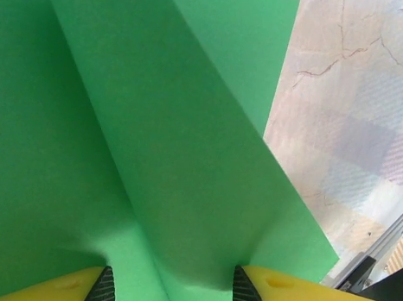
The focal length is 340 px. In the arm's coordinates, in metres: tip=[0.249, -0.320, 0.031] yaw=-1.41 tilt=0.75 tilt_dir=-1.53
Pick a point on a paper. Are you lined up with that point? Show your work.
Paper: at (183, 163)
Spot straight below the gripper: (162, 275)
Offset right in the picture ≈ 0.002 m
Offset up in the picture ≈ 0.039 m
Picture right, in the arm's axes = (cos(yaw), sin(yaw)) = (cos(-1.41), sin(-1.41)) = (0.160, -0.987)
Picture up, in the arm's axes = (-sin(yaw), cos(yaw)) = (0.987, 0.160)
Move = offset right × picture right + offset up × picture up = 0.002 × (0.160, -0.987) + 0.039 × (0.987, 0.160) = (0.039, 0.004) m
Goal = tip + move = (0.249, -0.320) + (0.039, 0.004) = (0.288, -0.316) m
Distance to move = √(0.039² + 0.004²) = 0.039 m
Lined up (within 0.02 m)? 0.039 ≥ 0.02, so no
